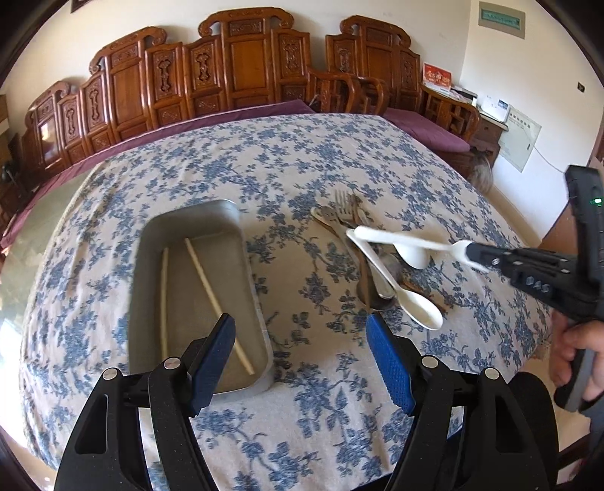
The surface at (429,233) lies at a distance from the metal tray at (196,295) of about 327 millimetres.
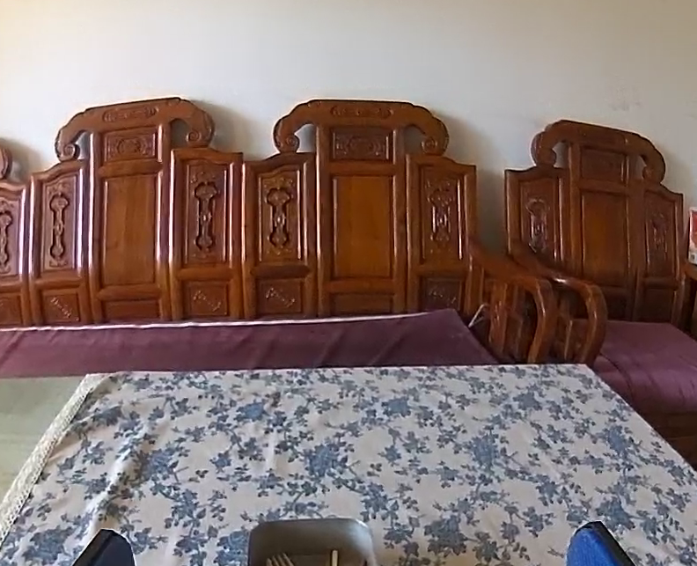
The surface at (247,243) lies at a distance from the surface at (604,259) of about 1149 millimetres.
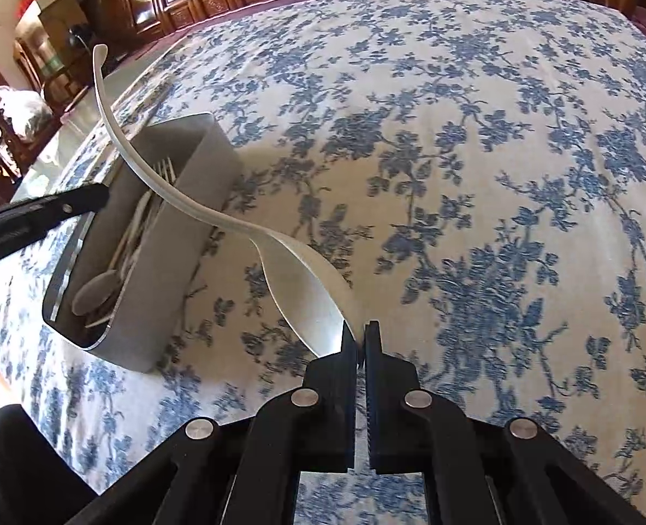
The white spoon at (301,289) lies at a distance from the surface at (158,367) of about 144 millimetres.
